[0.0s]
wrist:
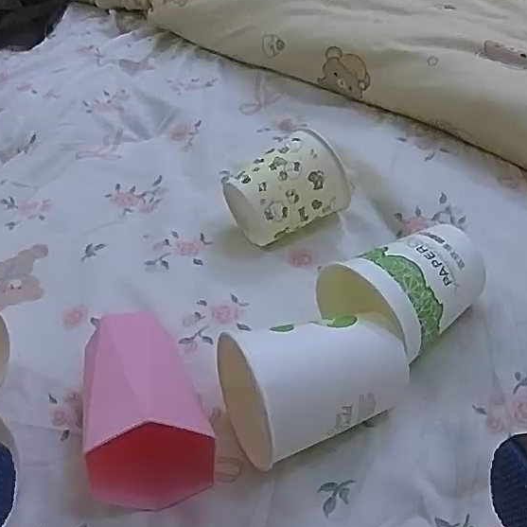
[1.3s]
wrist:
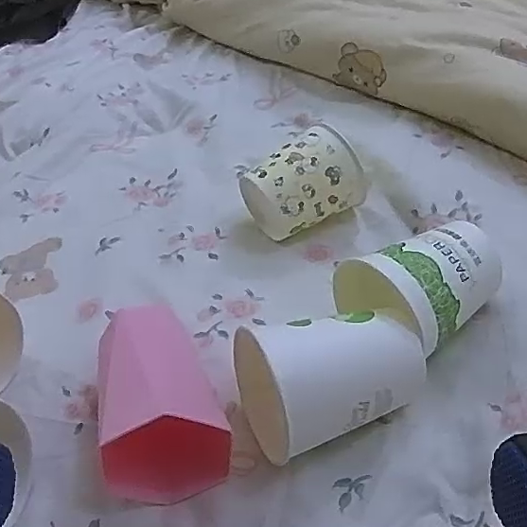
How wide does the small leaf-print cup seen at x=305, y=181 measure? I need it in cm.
About 8.6 cm
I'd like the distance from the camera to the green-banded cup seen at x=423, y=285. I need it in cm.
About 29.2 cm
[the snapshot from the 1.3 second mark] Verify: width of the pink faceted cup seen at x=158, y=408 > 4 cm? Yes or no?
Yes
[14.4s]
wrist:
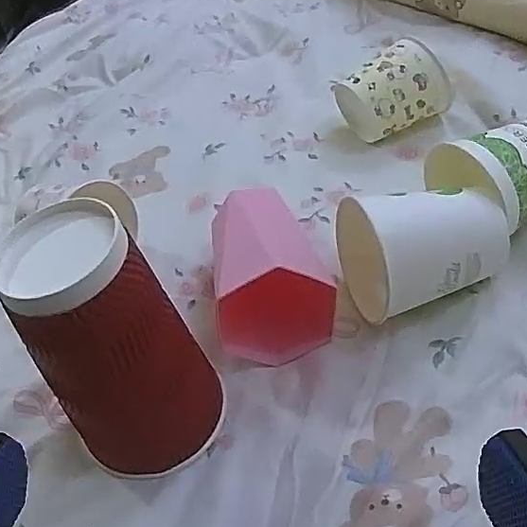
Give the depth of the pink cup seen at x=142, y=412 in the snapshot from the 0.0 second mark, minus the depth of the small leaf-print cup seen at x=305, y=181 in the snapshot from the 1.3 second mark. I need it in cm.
-14.3 cm
